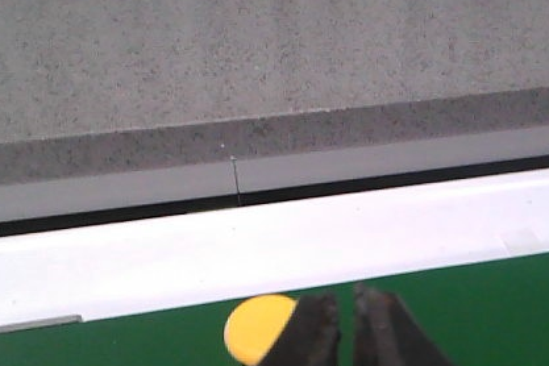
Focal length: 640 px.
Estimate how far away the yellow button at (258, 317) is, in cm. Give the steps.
True size ≈ 4.1 cm
Endpoints: (233, 356), (274, 295)
Apparent size = √((274 - 233)² + (356 - 295)²) = 73 px
Depth = focal length · true size / apparent size = 640 · 4.1 / 73 = 35.9 cm
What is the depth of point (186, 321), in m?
0.387
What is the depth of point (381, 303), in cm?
11.0
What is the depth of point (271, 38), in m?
0.615
